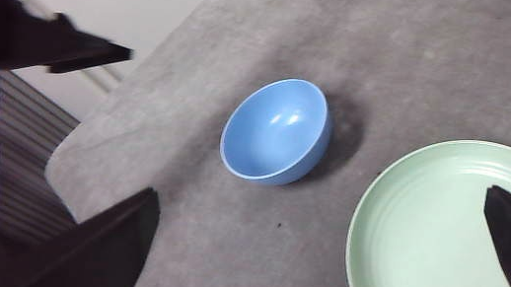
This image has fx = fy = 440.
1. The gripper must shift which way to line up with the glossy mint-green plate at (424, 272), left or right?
Aligning the TCP with the glossy mint-green plate at (424, 272) requires a shift to the right.
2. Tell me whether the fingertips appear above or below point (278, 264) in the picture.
In the picture, the fingertips are above point (278, 264).
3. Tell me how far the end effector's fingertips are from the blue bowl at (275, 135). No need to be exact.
The distance from the fingertips to the blue bowl at (275, 135) is 43 cm.
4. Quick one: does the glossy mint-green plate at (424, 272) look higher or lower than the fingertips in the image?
The glossy mint-green plate at (424, 272) is lower in the image.
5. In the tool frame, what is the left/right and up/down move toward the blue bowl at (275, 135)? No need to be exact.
The alignment correction needed for the blue bowl at (275, 135) in the gripper's own frame is 6 cm left and 18 cm down.
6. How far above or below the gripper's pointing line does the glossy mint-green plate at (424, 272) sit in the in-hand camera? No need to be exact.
In the eye-in-hand camera, the up/down gap between the gripper's aim and the glossy mint-green plate at (424, 272) is 21 cm down.
